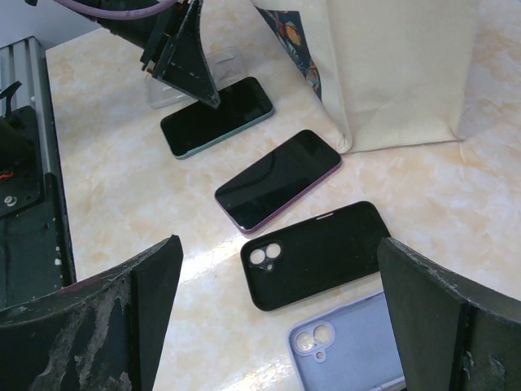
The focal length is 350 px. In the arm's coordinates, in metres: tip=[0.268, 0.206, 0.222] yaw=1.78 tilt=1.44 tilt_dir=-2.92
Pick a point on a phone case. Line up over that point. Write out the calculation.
Phone case: pixel (314, 256)
Spot straight below the gripper: (311, 340)
Offset right in the picture ≈ 0.007 m
Offset up in the picture ≈ 0.080 m
Picture right, in the arm's axes = (cos(yaw), sin(yaw)) = (cos(1.78), sin(1.78)) = (-0.208, 0.978)
Picture up, in the arm's axes = (-sin(yaw), cos(yaw)) = (-0.978, -0.208)
Move = offset right × picture right + offset up × picture up = 0.007 × (-0.208, 0.978) + 0.080 × (-0.978, -0.208) = (-0.080, -0.010) m
New position = tip + move = (0.268, 0.206) + (-0.080, -0.010) = (0.188, 0.196) m
Distance to move = √((-0.080)² + (-0.010)²) = 0.081 m
Lined up already (within 0.02 m)? 0.081 ≥ 0.02, so no
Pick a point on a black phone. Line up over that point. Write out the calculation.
Black phone: pixel (255, 195)
Spot straight below the gripper: (311, 340)
Offset right in the picture ≈ -0.058 m
Offset up in the picture ≈ 0.155 m
Picture right, in the arm's axes = (cos(yaw), sin(yaw)) = (cos(1.78), sin(1.78)) = (-0.208, 0.978)
Picture up, in the arm's axes = (-sin(yaw), cos(yaw)) = (-0.978, -0.208)
Move = offset right × picture right + offset up × picture up = -0.058 × (-0.208, 0.978) + 0.155 × (-0.978, -0.208) = (-0.140, -0.089) m
New position = tip + move = (0.268, 0.206) + (-0.140, -0.089) = (0.128, 0.117) m
Distance to move = √((-0.140)² + (-0.089)²) = 0.166 m
Lined up already (within 0.02 m)? 0.166 ≥ 0.02, so no
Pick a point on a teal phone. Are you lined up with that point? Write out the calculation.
Teal phone: pixel (197, 126)
Spot straight below the gripper: (311, 340)
Offset right in the picture ≈ -0.142 m
Offset up in the picture ≈ 0.271 m
Picture right, in the arm's axes = (cos(yaw), sin(yaw)) = (cos(1.78), sin(1.78)) = (-0.208, 0.978)
Picture up, in the arm's axes = (-sin(yaw), cos(yaw)) = (-0.978, -0.208)
Move = offset right × picture right + offset up × picture up = -0.142 × (-0.208, 0.978) + 0.271 × (-0.978, -0.208) = (-0.236, -0.195) m
New position = tip + move = (0.268, 0.206) + (-0.236, -0.195) = (0.032, 0.011) m
Distance to move = √((-0.236)² + (-0.195)²) = 0.306 m
Lined up (within 0.02 m)? 0.306 ≥ 0.02, so no
